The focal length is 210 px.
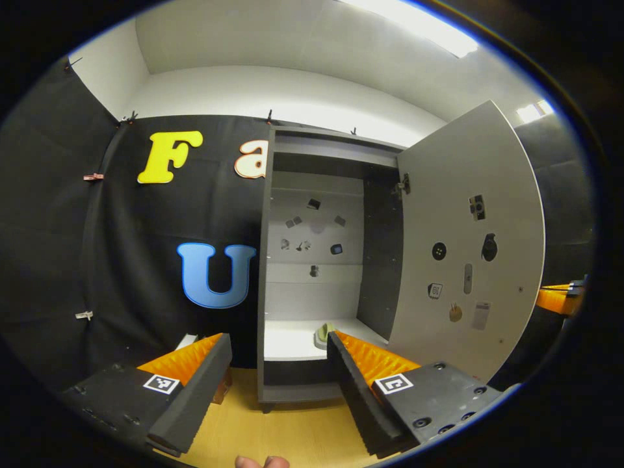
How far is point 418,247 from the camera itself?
45.6 centimetres

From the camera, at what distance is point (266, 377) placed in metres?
0.512

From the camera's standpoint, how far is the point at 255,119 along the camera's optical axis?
882mm

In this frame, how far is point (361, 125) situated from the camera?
1083mm

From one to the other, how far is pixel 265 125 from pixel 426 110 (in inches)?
57.42

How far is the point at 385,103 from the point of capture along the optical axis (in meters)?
1.172

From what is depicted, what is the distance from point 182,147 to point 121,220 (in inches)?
17.88

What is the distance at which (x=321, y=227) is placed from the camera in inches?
30.58

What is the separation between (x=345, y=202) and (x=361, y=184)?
0.121 meters

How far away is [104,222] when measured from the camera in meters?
0.527

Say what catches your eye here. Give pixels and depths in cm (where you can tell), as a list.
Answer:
- white shelf (286, 341): 51.0 cm
- grey cabinet (319, 156): 54.1 cm
- wooden table (286, 429)

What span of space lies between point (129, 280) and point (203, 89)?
1.227m

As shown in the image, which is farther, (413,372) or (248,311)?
(248,311)

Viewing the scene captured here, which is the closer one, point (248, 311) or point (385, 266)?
point (385, 266)

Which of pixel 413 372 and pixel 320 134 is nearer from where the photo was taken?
pixel 413 372

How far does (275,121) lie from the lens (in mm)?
914

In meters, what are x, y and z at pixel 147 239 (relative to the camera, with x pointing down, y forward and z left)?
(0.023, 0.638, 0.651)

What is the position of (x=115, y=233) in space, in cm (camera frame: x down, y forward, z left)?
(-1.0, 55.9, 78.6)
